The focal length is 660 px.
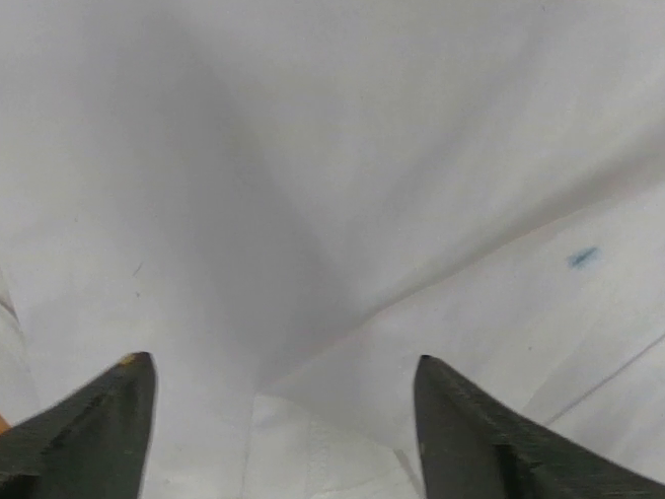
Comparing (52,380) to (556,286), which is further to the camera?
(52,380)

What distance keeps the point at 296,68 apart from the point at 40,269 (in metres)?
0.110

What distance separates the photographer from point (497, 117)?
19.8 cm

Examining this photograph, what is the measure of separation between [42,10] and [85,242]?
73mm

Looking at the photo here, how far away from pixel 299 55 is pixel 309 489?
14.7 centimetres

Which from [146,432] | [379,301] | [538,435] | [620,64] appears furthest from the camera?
[379,301]

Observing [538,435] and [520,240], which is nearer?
[538,435]

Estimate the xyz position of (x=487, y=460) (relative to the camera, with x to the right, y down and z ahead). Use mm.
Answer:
(22, 31, 95)

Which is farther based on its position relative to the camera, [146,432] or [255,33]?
[255,33]

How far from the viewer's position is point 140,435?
130mm

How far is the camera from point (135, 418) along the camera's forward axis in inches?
4.95

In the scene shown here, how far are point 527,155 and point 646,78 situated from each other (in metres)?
0.037

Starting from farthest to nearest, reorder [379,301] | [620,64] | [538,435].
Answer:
[379,301], [620,64], [538,435]

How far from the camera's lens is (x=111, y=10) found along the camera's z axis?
0.200m

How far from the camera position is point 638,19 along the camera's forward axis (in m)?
0.189

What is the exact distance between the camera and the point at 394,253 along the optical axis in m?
0.209

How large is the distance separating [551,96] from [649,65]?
2.7 centimetres

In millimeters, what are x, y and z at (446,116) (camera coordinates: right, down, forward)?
(33, -39, 199)

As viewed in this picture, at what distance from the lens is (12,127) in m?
0.210

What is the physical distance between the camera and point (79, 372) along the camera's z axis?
0.228 m

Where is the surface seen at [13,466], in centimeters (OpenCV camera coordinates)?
(-4.1, 2.7, 7.9)

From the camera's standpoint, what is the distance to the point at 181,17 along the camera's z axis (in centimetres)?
19.8

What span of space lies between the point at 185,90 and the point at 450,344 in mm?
116
